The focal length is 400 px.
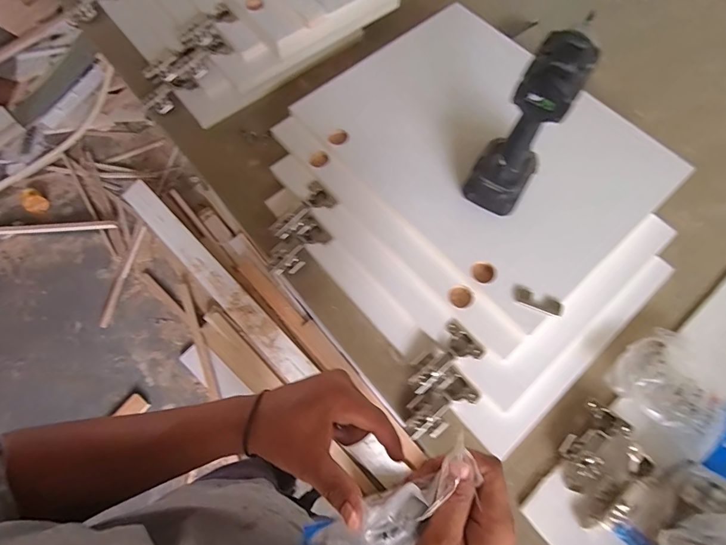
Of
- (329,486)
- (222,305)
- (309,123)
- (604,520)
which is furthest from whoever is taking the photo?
(222,305)

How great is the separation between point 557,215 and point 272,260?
44.6 cm

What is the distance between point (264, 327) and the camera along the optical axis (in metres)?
1.345

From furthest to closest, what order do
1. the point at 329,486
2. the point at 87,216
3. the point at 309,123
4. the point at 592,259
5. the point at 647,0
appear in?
the point at 87,216 → the point at 647,0 → the point at 309,123 → the point at 592,259 → the point at 329,486

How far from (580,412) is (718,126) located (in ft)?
2.204

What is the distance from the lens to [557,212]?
60.0cm

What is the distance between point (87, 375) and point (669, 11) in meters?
1.964

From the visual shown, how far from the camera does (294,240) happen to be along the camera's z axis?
642mm

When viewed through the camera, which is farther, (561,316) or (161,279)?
(161,279)

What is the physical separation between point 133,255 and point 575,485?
5.101 ft

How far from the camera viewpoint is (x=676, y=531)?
47.1cm

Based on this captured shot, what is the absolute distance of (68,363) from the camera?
1.377 metres

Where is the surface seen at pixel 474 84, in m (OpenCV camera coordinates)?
(0.197, -0.330, 0.696)

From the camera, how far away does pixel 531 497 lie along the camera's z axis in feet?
1.686

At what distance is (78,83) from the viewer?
1.776m

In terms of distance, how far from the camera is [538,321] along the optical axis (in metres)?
0.537

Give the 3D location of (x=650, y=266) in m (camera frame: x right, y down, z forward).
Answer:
(0.445, -0.009, 0.611)

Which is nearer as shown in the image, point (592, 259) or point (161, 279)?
point (592, 259)

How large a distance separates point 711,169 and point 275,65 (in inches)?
33.23

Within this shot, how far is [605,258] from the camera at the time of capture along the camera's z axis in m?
0.573

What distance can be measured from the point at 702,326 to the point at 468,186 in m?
0.421

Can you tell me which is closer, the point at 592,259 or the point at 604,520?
the point at 604,520

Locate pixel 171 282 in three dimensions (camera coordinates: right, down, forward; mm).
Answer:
(-704, 38, 1451)
